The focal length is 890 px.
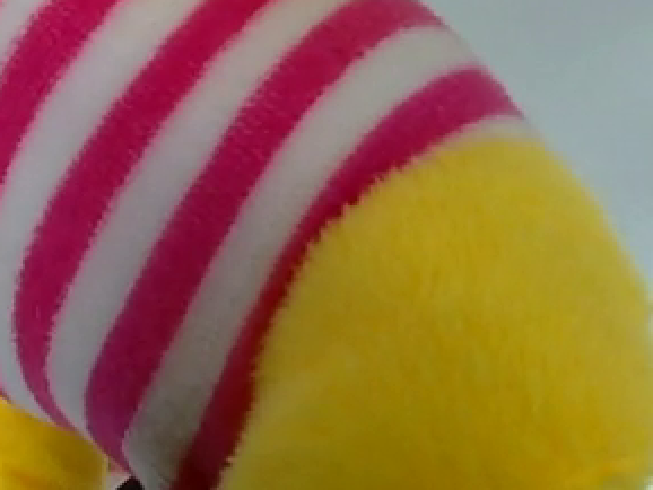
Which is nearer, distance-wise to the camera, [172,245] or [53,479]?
[172,245]

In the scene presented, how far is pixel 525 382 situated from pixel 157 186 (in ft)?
0.113

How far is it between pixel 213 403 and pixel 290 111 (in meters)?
0.026

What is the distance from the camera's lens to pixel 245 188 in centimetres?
7.5

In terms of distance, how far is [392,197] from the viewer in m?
0.074

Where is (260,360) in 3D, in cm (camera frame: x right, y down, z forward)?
(-0.6, 1.0, 7.4)

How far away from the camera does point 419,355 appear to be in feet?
0.222

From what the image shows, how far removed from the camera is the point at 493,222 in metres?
0.073

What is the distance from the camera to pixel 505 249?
7.1 cm

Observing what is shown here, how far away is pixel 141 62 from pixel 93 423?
3.4 centimetres

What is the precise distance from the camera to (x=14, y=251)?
0.268ft

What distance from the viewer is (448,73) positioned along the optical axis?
0.082 meters

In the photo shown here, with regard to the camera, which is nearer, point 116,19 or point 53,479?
point 116,19

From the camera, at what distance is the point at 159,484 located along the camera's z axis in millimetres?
81

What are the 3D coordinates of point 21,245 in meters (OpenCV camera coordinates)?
(-0.029, 0.000, 0.081)

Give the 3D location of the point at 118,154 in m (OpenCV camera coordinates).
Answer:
(-0.018, -0.008, 0.077)

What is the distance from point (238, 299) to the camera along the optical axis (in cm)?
7.5

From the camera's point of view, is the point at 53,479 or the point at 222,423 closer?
the point at 222,423
